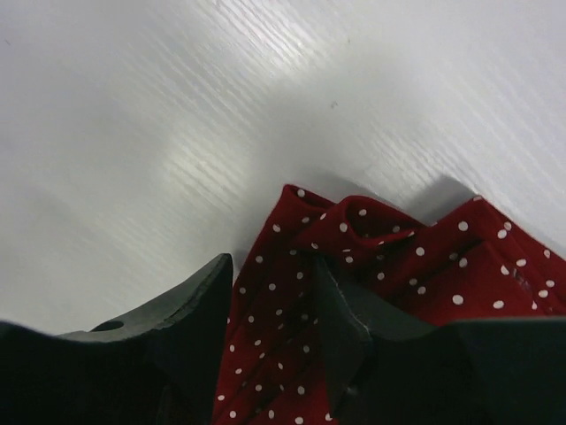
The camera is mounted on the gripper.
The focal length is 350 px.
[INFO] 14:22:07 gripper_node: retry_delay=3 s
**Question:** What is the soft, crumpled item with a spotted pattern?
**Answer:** A piece of fabric

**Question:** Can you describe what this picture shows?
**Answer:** A dark two-fingered gripper is positioned over a crumpled dark red cloth with white dots, lying on a pale, smooth surface.

**Question:** pixel (x=387, y=30) vs pixel (x=109, y=322), which is further away
**Answer:** pixel (x=387, y=30)

**Question:** Could you check which is nearer to the camera, the spot at (x=398, y=266) or pixel (x=222, y=295)?
**Answer:** pixel (x=222, y=295)

**Question:** Tell me the distance between the camera and pixel (x=124, y=48).
**Answer:** roughly 13.0 centimeters

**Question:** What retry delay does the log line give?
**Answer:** The retry delay is 3 s.

**Question:** How far does the camera sit from pixel (x=137, y=37)?
**Answer:** roughly 12.9 centimeters

